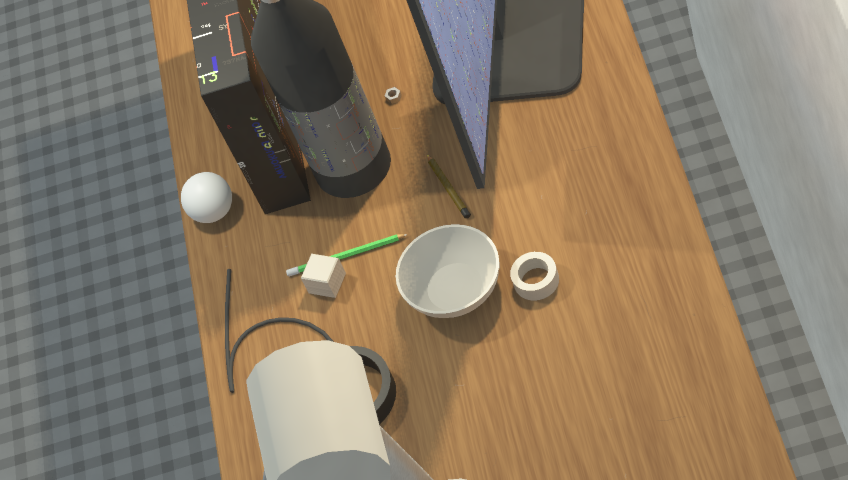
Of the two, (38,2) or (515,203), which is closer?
(515,203)

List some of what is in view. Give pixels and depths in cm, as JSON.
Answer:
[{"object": "ball", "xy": [206, 197], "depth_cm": 208.3}]

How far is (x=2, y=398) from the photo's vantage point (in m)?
3.061

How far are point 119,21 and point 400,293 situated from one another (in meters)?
1.675

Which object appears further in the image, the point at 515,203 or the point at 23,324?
the point at 23,324

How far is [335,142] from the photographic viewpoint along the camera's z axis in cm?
201.9

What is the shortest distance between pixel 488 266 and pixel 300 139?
0.246 meters

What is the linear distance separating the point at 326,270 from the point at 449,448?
9.78 inches

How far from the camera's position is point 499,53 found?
7.058 ft

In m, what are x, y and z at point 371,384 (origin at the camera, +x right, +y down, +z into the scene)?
(-0.054, 0.149, 1.955)

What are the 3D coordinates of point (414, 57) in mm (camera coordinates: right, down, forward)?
(-11, -211, 2192)

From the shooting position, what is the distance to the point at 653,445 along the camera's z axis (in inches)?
72.33

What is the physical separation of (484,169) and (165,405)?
1168 millimetres

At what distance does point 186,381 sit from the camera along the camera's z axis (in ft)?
9.818

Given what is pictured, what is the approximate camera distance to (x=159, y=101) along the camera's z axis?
3346 millimetres

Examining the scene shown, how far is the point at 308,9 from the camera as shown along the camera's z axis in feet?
6.257

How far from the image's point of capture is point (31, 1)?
11.711 ft
